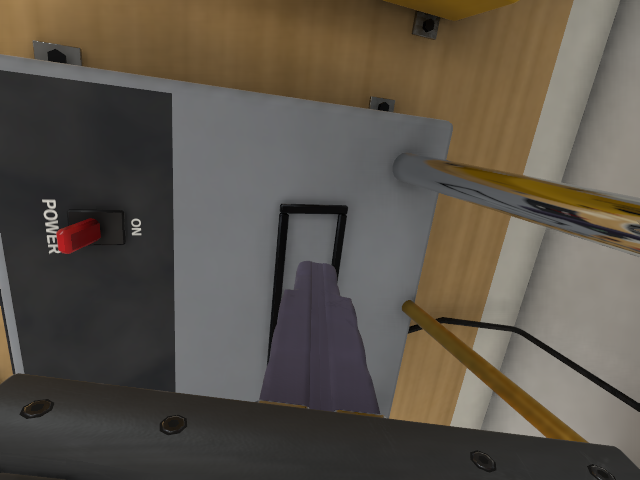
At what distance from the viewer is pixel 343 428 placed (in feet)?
0.23

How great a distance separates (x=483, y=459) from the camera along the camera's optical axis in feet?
0.22

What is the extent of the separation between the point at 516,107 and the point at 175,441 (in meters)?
0.41

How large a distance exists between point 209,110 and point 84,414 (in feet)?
0.55

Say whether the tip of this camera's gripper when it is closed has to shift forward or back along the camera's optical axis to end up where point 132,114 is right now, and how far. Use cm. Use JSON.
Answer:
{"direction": "back", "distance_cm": 2.5}

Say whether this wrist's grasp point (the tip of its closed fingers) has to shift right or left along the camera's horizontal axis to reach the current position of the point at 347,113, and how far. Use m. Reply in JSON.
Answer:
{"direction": "right", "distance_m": 0.021}

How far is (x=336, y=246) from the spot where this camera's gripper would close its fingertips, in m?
0.05

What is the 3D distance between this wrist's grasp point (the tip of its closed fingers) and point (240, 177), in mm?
76

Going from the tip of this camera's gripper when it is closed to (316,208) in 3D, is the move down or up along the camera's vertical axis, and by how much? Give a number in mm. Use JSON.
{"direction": "up", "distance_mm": 45}

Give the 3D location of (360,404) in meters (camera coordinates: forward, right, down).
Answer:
(0.093, 0.011, 0.043)

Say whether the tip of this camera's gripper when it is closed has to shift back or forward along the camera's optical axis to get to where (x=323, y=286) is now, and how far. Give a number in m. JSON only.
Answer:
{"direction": "back", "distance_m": 0.037}

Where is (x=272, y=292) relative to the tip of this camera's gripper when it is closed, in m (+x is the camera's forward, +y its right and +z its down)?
(0.040, -0.030, 0.012)

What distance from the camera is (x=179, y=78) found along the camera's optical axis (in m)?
0.24

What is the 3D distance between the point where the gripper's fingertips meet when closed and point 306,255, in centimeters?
4.3

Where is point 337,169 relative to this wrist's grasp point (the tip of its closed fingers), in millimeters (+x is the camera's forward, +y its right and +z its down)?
(28, 15, -71)

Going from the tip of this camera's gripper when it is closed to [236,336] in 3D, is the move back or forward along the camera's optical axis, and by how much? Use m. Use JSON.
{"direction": "forward", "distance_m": 0.041}

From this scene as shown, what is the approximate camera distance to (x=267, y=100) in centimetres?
20.5

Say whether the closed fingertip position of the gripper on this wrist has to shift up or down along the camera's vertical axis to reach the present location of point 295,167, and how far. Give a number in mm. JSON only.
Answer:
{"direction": "up", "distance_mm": 70}

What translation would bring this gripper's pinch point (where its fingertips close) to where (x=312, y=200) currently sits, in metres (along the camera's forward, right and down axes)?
(0.028, -0.002, -0.050)

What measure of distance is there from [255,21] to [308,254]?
168 mm
